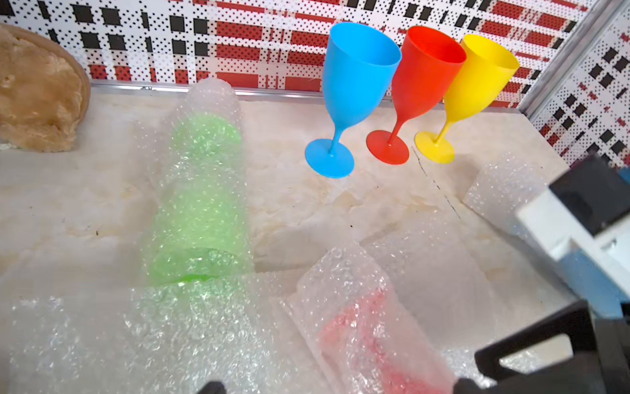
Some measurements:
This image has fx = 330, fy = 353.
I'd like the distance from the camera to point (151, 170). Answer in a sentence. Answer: Looking through the camera, point (151, 170) is about 40.4 cm away.
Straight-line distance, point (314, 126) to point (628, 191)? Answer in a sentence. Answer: In the real scene, point (314, 126) and point (628, 191) are separated by 42.8 cm, point to point.
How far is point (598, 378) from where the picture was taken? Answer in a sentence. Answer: Relative to the camera, point (598, 378) sits at a depth of 12.7 cm.
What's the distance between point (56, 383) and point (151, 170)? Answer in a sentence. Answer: Going straight from point (56, 383) to point (151, 170) covers 25.6 cm.
